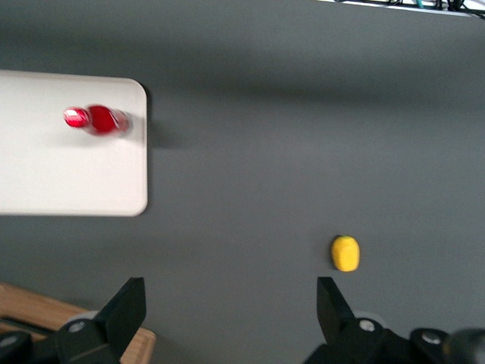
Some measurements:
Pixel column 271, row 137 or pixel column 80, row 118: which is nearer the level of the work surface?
pixel column 271, row 137

